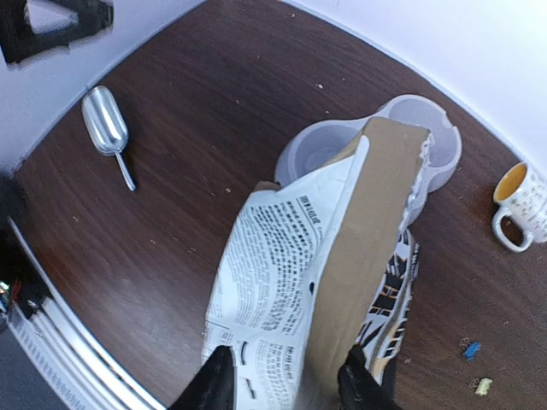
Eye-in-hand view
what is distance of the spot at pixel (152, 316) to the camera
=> 33.5 cm.
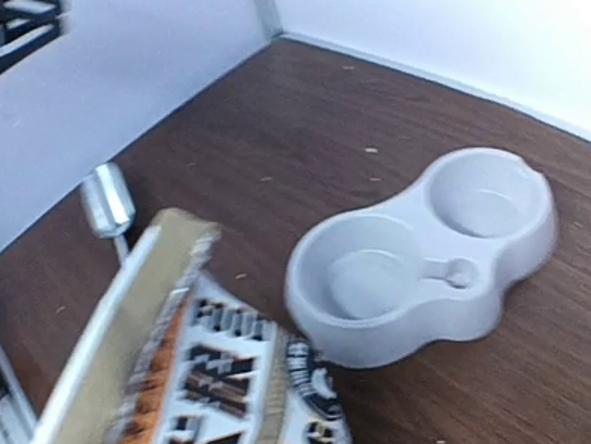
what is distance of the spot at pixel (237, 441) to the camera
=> 24.6 cm.
